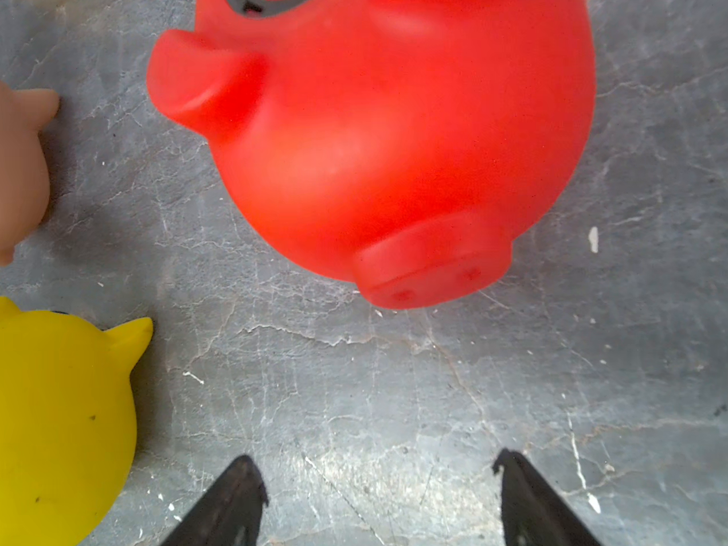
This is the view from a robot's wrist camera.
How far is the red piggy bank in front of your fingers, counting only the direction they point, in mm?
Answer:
13
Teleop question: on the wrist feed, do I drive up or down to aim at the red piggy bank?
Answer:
up
